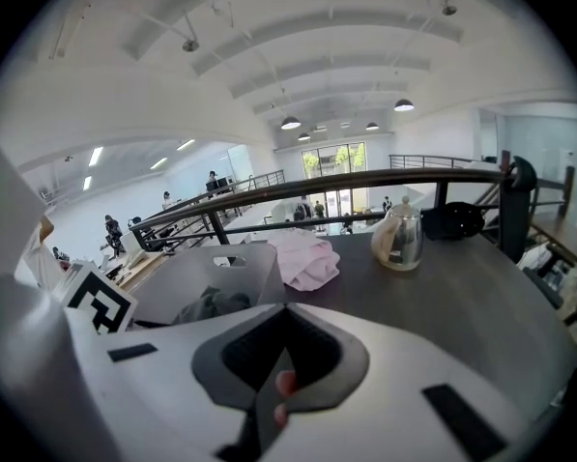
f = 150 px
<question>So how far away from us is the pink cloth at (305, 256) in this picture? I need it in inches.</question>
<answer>Looks like 17.0 inches.</answer>
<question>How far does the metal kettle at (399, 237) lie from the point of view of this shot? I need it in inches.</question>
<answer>About 14.6 inches.</answer>
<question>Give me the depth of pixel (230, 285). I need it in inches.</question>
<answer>It's 11.9 inches away.</answer>
